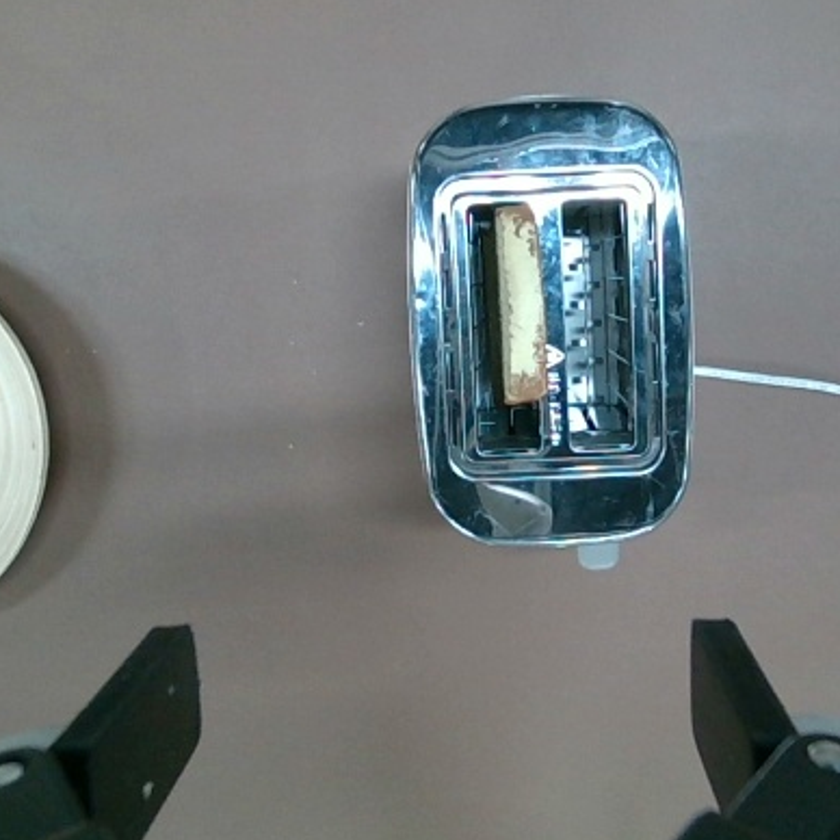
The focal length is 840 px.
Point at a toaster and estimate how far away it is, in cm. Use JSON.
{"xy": [550, 332], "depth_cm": 46.6}
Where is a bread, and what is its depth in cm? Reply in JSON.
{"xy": [518, 304], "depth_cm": 44.6}
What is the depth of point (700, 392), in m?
0.64
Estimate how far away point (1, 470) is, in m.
0.63
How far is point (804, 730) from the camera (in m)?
0.66
